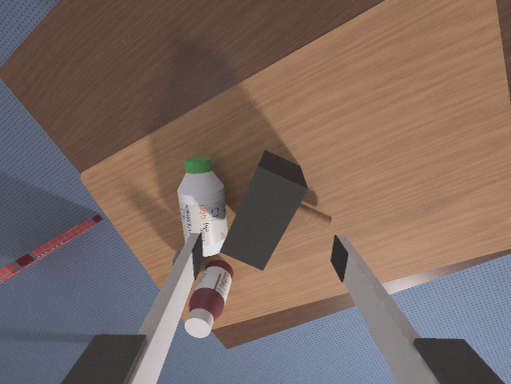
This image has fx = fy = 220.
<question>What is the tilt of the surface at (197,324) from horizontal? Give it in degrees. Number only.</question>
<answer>1</answer>
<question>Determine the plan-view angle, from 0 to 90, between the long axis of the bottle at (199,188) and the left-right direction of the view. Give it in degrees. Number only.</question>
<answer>88</answer>
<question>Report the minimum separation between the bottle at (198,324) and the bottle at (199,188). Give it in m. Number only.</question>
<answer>0.044</answer>
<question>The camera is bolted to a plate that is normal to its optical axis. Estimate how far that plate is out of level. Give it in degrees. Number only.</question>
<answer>21</answer>
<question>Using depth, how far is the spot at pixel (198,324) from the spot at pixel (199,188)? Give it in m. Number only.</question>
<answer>0.152</answer>
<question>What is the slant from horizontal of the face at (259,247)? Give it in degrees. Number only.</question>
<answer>0</answer>
